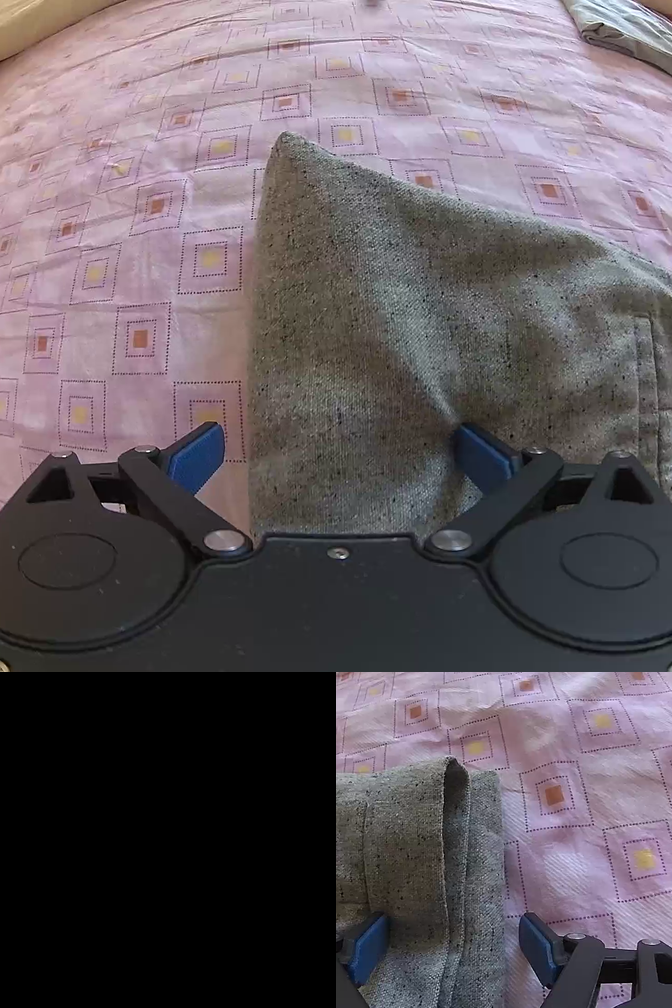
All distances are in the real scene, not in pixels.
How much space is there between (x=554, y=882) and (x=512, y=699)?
4.79 inches

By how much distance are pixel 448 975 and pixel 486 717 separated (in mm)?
155

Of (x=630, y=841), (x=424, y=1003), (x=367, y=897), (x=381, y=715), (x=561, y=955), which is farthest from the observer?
(x=381, y=715)

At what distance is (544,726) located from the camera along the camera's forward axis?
194mm

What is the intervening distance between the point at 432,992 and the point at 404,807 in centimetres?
7.3

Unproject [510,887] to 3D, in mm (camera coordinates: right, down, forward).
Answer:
(3, 23, 162)

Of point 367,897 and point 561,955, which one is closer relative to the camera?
point 561,955

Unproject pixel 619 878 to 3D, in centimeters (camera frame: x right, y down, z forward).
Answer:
(5.5, 1.8, 15.3)

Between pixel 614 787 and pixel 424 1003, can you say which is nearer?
pixel 424 1003

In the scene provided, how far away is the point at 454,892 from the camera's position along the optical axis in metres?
0.13

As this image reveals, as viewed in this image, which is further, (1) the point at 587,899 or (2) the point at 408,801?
(1) the point at 587,899

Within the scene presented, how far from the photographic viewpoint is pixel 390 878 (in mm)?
126

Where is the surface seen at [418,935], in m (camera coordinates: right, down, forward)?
(-0.032, 0.037, 0.123)

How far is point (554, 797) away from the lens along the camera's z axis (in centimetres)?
17.6

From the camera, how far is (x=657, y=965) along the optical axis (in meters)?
0.08

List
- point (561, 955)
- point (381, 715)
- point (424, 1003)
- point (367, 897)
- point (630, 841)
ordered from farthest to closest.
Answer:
point (381, 715)
point (630, 841)
point (367, 897)
point (424, 1003)
point (561, 955)

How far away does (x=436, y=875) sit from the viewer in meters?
0.12

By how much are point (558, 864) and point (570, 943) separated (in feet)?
0.23

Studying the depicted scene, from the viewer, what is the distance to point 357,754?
22.0 cm

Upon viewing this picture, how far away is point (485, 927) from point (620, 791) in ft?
0.33

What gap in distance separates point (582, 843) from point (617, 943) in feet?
0.17

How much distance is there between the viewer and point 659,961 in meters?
0.08

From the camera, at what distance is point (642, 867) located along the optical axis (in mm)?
153
